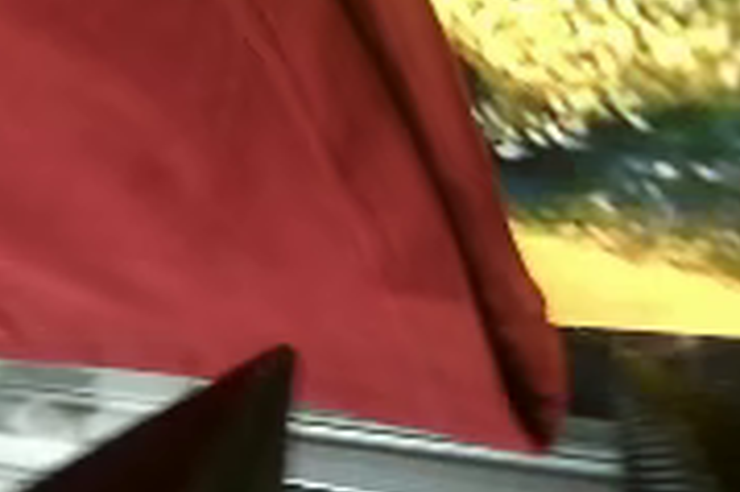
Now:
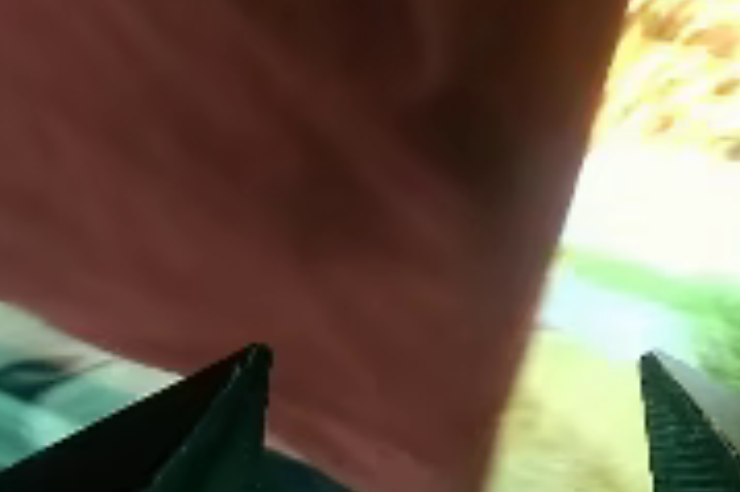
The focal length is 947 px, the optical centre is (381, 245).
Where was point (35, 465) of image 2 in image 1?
on the gripper
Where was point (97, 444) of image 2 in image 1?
on the gripper
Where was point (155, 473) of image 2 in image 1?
on the gripper
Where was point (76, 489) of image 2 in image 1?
on the gripper
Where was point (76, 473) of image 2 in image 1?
on the gripper
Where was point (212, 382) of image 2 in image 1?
on the gripper
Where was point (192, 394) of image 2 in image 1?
on the gripper
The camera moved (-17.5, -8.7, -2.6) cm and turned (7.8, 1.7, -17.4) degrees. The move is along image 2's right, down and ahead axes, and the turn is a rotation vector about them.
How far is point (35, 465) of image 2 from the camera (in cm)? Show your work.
Same point in image 1: it moves with the camera, so can't triangulate
Depth ~ 12.0 cm
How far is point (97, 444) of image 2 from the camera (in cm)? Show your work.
Same point in image 1: it moves with the camera, so can't triangulate
Depth ~ 12.6 cm
